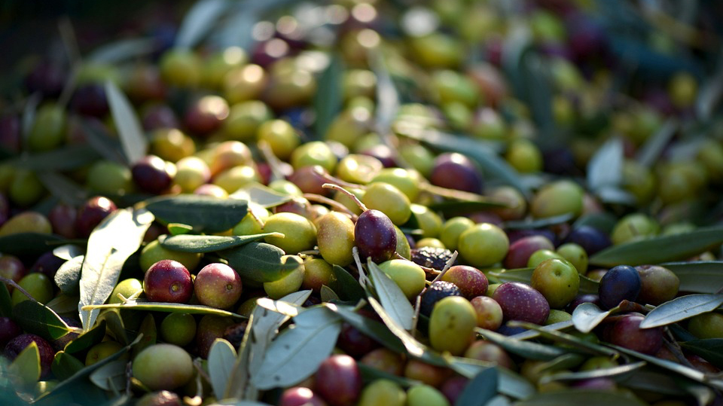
How wide do my fingers need to spread to hold the dark blue olive at (619, 286)? Reply in plain English.

The estimated width of the dark blue olive at (619, 286) is 1.3 centimetres.

real length of the green leaf at (164, 307)? Reply in plain English.

The longest measurement of the green leaf at (164, 307) is around 5.2 centimetres.

How wide does the hand have to open to take the unripe green olive at (335, 238)? Reply in plain English.

Edge to edge, the unripe green olive at (335, 238) spans 1.3 centimetres.

I'd like to know the width of the dark purple olive at (375, 236). Reply in plain English.

The dark purple olive at (375, 236) measures 1.4 centimetres across.

What would the unripe green olive at (335, 238) measure tip to tip? Reply in plain English.

The longest side of the unripe green olive at (335, 238) is approximately 1.9 centimetres.

